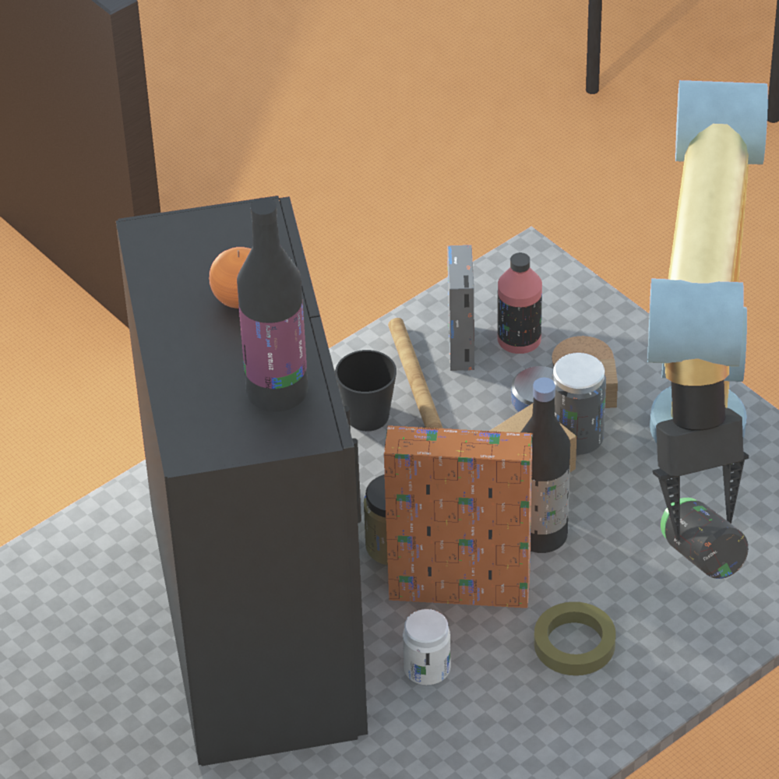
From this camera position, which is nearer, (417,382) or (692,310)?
(692,310)

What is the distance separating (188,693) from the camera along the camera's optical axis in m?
3.72

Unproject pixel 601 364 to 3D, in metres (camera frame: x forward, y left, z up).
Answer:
(4.098, -0.307, 0.037)

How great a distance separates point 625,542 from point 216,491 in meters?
0.84

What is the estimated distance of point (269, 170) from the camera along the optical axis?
18.875 feet

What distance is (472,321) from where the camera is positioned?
4223 mm

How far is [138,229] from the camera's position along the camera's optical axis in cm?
369.5

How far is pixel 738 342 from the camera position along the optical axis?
11.675 feet

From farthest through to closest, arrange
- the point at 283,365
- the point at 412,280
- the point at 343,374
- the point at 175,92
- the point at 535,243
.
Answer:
1. the point at 175,92
2. the point at 412,280
3. the point at 535,243
4. the point at 343,374
5. the point at 283,365

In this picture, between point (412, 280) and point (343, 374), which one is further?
point (412, 280)

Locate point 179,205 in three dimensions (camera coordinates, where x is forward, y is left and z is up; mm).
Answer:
(5685, 421, 369)

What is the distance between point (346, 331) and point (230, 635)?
186.3cm

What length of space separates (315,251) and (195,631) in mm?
2075

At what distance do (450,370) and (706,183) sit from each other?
2.417 feet

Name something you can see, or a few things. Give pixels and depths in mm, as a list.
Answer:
- bottle [548, 471]: 3915 mm
- jar [706, 539]: 3658 mm

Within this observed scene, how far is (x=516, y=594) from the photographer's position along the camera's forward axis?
3.94 m

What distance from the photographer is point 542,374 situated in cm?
423.8

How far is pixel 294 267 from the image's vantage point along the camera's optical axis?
3.34 metres
